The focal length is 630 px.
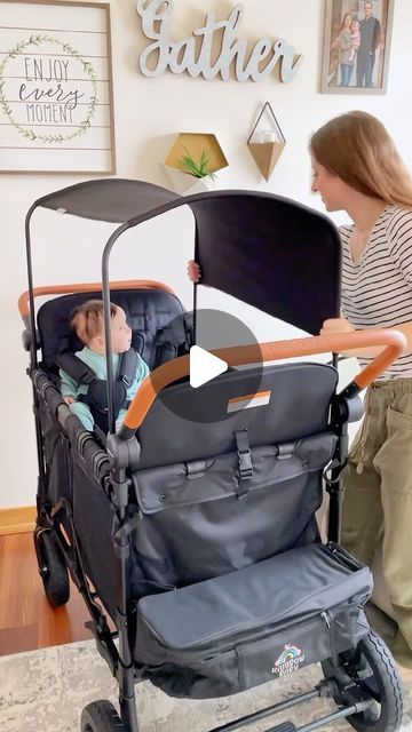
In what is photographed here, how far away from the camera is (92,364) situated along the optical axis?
5.91 ft

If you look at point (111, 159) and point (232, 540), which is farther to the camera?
point (111, 159)

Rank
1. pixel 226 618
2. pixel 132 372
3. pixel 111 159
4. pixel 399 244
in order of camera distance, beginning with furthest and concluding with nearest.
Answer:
1. pixel 111 159
2. pixel 132 372
3. pixel 399 244
4. pixel 226 618

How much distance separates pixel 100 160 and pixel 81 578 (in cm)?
134

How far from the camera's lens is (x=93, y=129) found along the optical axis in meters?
2.10

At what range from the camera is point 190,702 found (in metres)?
1.62

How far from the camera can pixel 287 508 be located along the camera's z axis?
1.34m

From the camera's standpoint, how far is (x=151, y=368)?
6.44 feet

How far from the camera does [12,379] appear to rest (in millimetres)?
2256

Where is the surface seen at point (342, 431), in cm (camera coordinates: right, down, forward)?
(29, 14, 133)

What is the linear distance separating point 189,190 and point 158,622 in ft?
4.89

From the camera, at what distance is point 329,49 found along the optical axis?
7.26 feet

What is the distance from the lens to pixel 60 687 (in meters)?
1.66

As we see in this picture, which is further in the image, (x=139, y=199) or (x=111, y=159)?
(x=111, y=159)

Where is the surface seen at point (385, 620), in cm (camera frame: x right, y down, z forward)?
(49, 70, 174)

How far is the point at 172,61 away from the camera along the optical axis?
6.80 ft

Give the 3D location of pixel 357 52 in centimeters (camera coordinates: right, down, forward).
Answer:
(54, -111, 224)

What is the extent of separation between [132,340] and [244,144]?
847 mm

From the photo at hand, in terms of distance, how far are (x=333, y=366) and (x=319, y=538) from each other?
39 cm

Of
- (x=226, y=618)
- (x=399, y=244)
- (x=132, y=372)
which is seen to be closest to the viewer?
(x=226, y=618)

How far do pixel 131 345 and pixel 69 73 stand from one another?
0.91 metres

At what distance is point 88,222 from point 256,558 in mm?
1343
